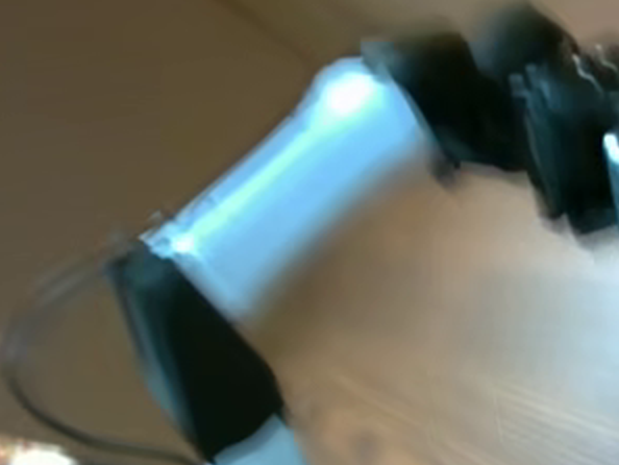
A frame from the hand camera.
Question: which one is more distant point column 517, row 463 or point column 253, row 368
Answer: Point column 517, row 463.

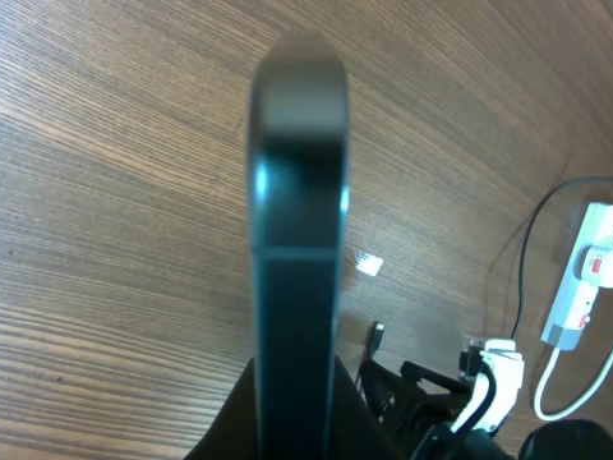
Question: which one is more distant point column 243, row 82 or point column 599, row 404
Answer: Point column 599, row 404.

